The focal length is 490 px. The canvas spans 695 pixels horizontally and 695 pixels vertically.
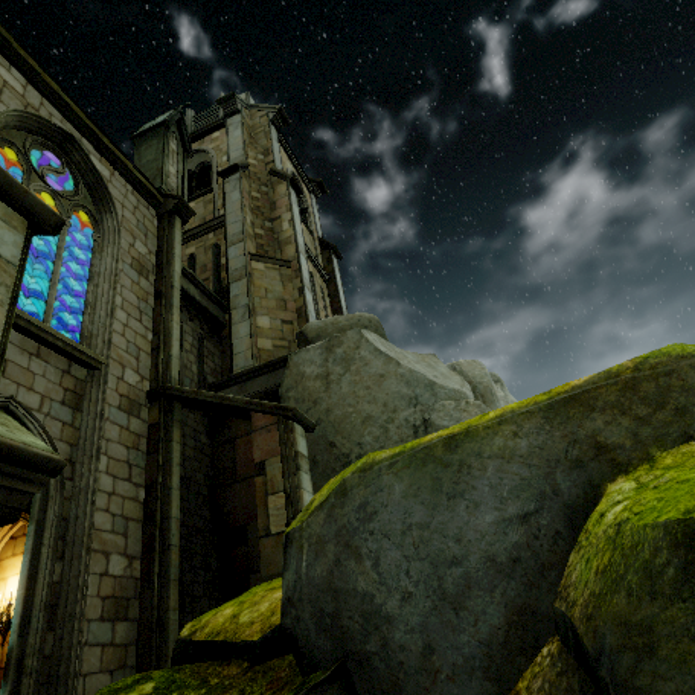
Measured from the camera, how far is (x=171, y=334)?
12.0 m

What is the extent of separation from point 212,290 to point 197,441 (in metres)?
6.36

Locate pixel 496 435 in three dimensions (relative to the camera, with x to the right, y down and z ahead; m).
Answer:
(1.03, 0.61, 3.30)

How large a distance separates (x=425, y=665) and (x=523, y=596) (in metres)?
0.74

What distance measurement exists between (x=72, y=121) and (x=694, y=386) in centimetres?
1382

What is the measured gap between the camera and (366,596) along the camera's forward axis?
3.20 m

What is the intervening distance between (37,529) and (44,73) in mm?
9820

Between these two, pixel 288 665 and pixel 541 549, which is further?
pixel 288 665

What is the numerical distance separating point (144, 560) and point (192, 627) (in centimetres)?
366

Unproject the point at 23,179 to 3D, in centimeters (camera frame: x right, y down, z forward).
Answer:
(-666, -343, 1069)

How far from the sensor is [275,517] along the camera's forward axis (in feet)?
27.5

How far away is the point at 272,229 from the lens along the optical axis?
18.7 metres

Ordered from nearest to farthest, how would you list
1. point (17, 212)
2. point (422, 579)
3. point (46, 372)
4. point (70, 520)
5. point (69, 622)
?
point (422, 579) → point (17, 212) → point (69, 622) → point (70, 520) → point (46, 372)

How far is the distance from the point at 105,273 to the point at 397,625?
11.0 metres

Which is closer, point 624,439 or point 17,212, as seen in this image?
point 624,439

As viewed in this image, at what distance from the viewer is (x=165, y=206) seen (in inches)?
566

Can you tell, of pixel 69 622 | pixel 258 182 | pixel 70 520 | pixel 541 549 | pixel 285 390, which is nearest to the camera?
pixel 541 549

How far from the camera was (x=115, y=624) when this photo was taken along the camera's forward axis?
26.5ft

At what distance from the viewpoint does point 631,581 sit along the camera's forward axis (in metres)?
1.66

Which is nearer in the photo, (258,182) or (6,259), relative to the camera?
(6,259)

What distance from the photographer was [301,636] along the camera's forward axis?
3445mm

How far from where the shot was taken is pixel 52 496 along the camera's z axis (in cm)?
834

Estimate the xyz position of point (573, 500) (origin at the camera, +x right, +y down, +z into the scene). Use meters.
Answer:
(1.34, 0.91, 2.76)
